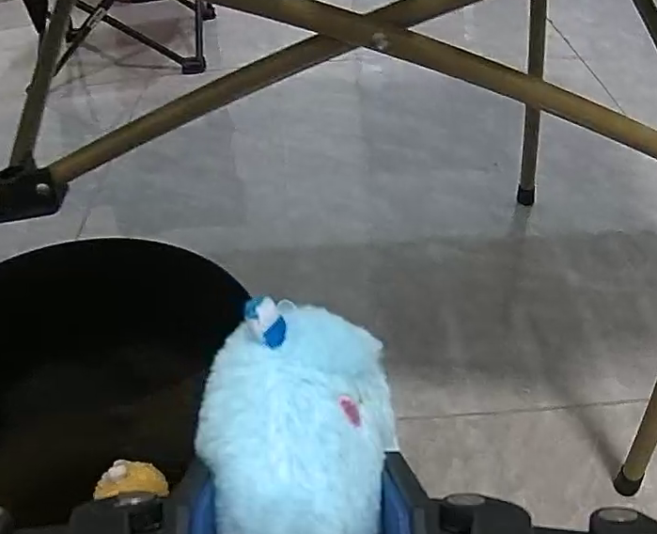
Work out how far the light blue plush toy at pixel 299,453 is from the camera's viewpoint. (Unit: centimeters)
12 centimeters.
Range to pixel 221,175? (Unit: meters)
0.94 meters.
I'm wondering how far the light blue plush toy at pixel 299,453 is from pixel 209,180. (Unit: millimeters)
846 millimeters.
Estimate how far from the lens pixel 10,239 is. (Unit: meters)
0.86 meters.
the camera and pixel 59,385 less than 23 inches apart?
Yes.
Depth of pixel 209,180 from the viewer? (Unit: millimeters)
936 millimeters.
